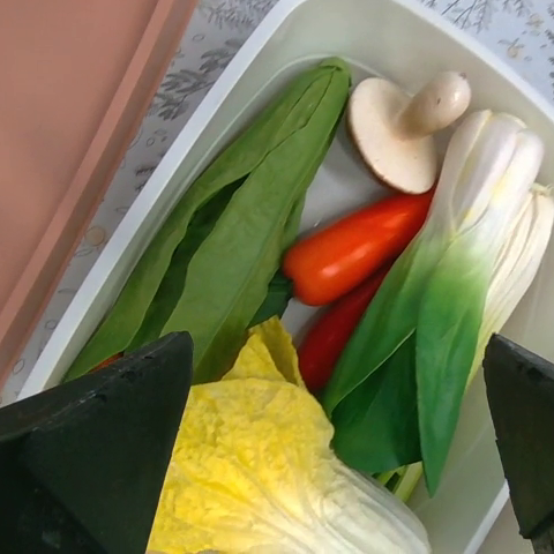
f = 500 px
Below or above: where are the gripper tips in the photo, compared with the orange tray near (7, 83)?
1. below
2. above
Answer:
1
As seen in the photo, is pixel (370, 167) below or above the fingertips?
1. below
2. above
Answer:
2
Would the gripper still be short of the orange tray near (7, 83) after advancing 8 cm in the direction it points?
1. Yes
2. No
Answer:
1
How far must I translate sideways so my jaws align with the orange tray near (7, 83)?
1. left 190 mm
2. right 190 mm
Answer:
1
